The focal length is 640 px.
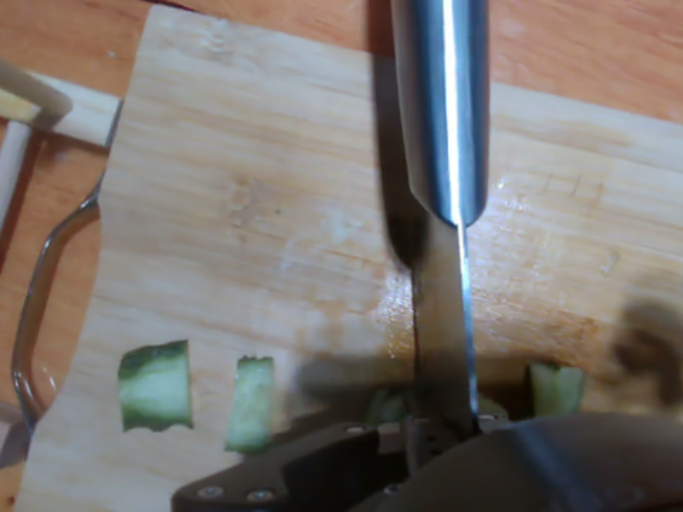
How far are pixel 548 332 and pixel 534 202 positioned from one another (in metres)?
0.045

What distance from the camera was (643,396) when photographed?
22.3cm

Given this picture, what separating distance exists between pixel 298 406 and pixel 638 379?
117mm

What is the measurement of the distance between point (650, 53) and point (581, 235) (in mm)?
78

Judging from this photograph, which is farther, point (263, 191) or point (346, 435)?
point (263, 191)

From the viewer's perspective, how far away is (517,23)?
25.0cm

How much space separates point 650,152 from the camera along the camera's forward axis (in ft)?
0.745

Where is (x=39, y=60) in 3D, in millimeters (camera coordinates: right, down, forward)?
(-124, -80, 261)

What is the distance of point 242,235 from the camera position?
0.768 feet

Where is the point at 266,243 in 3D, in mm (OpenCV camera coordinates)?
(-27, -4, 234)

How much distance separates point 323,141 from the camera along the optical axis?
235 mm

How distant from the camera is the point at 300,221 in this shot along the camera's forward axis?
0.766 ft

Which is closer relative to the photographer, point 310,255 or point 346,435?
point 346,435

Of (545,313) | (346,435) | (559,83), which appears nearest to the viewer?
(346,435)

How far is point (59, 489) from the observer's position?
0.234 metres

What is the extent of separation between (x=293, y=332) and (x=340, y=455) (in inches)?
4.10

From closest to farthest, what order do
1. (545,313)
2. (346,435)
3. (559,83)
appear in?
1. (346,435)
2. (545,313)
3. (559,83)

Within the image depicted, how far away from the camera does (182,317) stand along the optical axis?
0.767ft

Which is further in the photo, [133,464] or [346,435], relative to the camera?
[133,464]

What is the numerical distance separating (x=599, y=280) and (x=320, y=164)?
0.106 metres

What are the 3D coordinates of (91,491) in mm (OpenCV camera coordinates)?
(-91, 86, 233)

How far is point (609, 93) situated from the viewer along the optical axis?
9.69 inches
